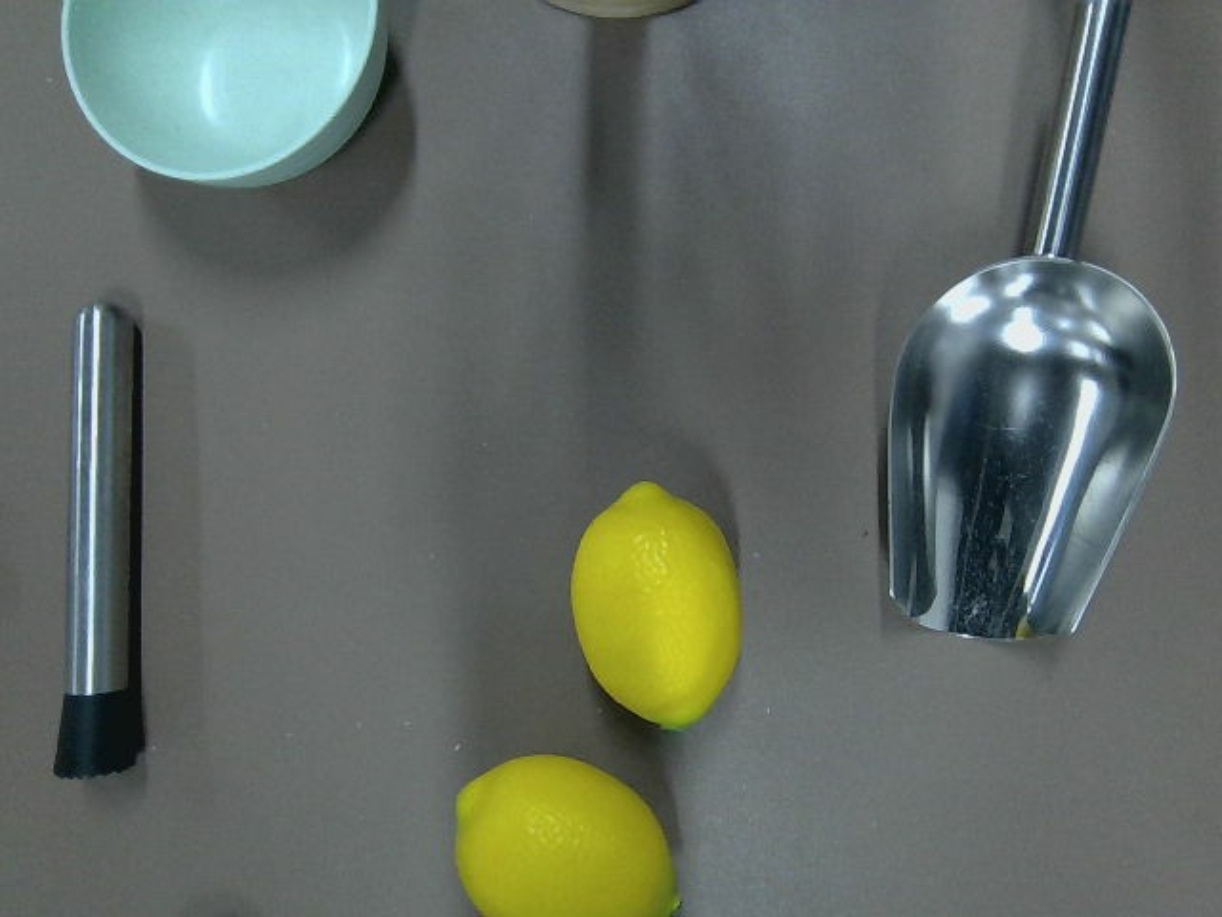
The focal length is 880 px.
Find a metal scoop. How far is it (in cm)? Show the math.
Pixel: (1033, 396)
Edge pixels: (958, 285), (1174, 372)
Apparent size = √((1174 - 958)² + (372 - 285)²) = 233 px
Real size ≈ 8.1 cm
Depth = focal length · real size / apparent size = 880 · 8.1 / 233 = 30.6 cm
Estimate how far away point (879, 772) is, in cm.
36.2
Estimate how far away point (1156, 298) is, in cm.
35.3
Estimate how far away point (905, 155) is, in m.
0.368
